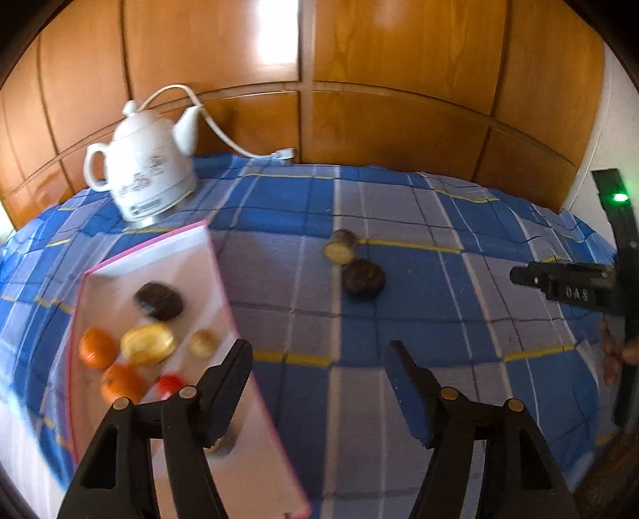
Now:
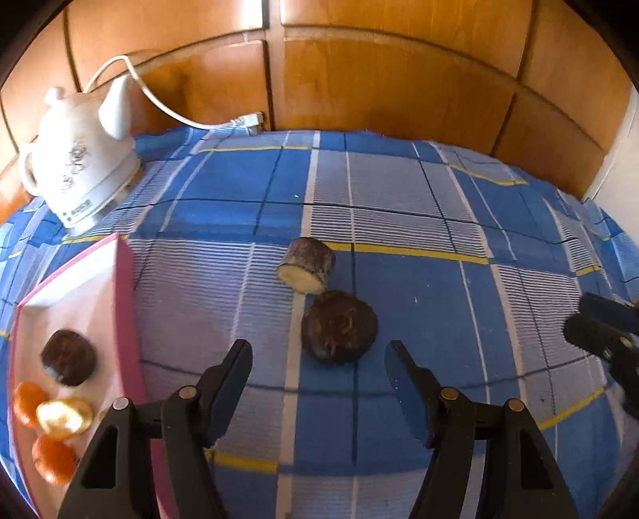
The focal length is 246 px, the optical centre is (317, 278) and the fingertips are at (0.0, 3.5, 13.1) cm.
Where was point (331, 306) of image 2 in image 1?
[359, 265]
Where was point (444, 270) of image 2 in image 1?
[428, 256]
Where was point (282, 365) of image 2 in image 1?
[329, 301]
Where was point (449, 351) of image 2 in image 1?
[433, 300]
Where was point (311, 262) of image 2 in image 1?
[346, 241]
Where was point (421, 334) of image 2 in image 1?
[413, 291]
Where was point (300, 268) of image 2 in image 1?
[340, 244]
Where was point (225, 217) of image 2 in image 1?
[281, 220]
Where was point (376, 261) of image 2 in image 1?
[382, 249]
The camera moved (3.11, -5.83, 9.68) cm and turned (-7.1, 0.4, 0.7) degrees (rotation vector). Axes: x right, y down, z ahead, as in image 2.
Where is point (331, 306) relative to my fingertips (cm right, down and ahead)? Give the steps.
In image 1: (359, 265)
Lens distortion: small
Corrected for the turn = (359, 265) rotated by (7.1, -0.4, -0.7) degrees = (357, 234)
Shift in y = 234 - 306 = -72 px
Pixels from centre = 234 - 278 = -44 px
Depth = (focal length * move down - pixels from centre * move ahead) / shift = (246 * (-5.83) - (-44) * 9.68) / (-72) = (-1434.18 - (-425.92)) / (-72) = -1008.26 / (-72) = 14.0 cm
Right of the camera = (x - centre x) * depth / focal length = (331 - 317) * 14.0 / 246 = 0.8 cm
Down from the camera = (y - centre y) * depth / focal length = (306 - 278) * 14.0 / 246 = 1.6 cm
From the fingertips = (right, down, depth) - fingertips = (0.8, 1.6, 14.0) - (0.0, 3.5, 13.1) = (0.8, -1.9, 0.9) cm
Is that point where the fingertips would close? maybe
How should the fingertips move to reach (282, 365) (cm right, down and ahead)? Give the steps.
In image 1: (329, 301)
Lens distortion: small
Corrected for the turn = (329, 301) rotated by (7.1, -0.4, -0.7) degrees = (327, 270)
Shift in y = 270 - 365 = -95 px
Pixels from centre = 270 - 278 = -8 px
Depth = (focal length * move down - pixels from centre * move ahead) / shift = (246 * (-5.83) - (-8) * 9.68) / (-95) = (-1434.18 - (-77.44)) / (-95) = -1356.74 / (-95) = 14.3 cm
Right of the camera: about -2.2 cm
Down from the camera: about 5.3 cm
From the fingertips = (right, down, depth) - fingertips = (-2.2, 5.3, 14.3) - (0.0, 3.5, 13.1) = (-2.2, 1.8, 1.2) cm
Is that point where the fingertips would close? no
